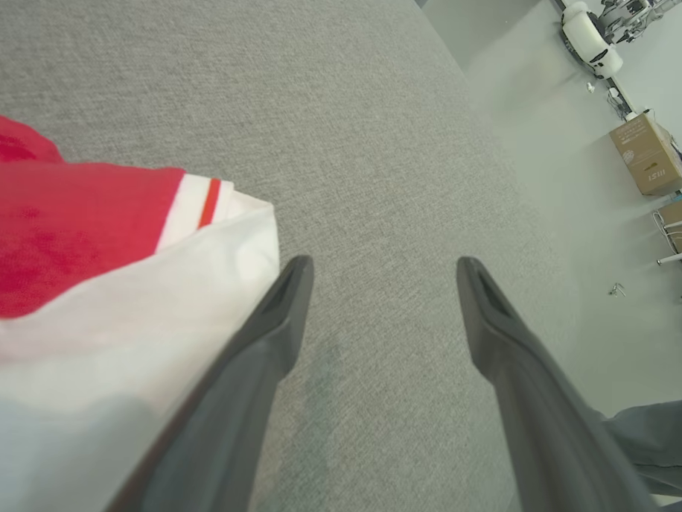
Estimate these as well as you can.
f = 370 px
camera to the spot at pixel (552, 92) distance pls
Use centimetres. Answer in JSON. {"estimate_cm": 206.7}
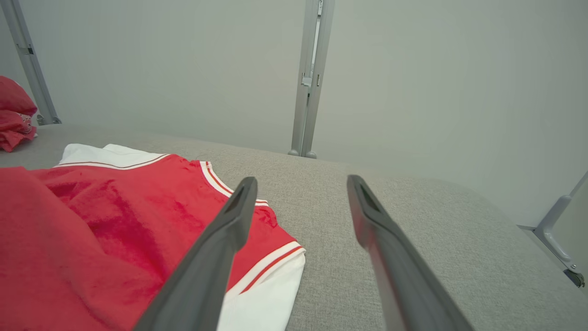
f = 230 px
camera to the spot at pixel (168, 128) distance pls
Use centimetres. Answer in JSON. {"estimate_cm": 83.9}
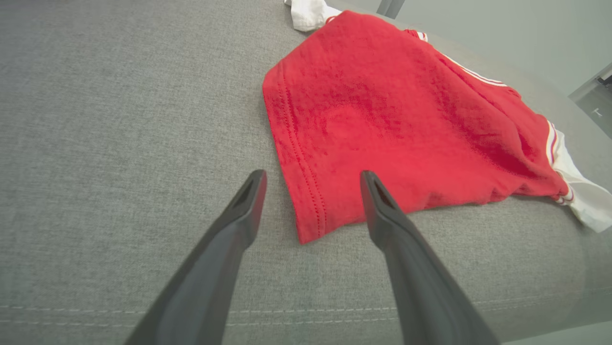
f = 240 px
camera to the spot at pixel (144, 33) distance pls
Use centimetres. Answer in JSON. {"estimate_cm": 19.6}
